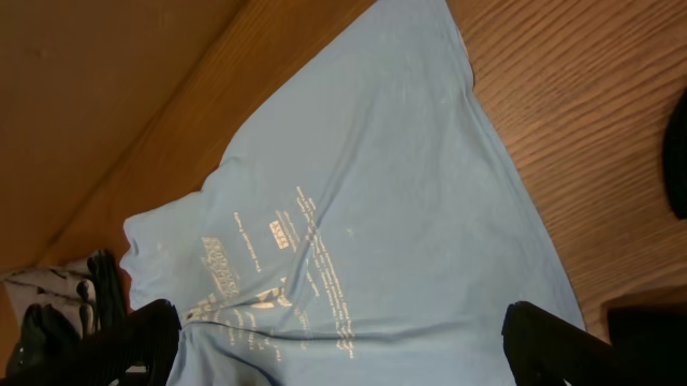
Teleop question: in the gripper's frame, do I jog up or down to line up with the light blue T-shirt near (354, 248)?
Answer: down
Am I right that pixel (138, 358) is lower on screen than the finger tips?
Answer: yes
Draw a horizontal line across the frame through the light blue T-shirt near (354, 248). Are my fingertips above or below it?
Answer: below
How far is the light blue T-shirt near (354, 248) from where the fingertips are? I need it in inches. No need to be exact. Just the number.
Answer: 14
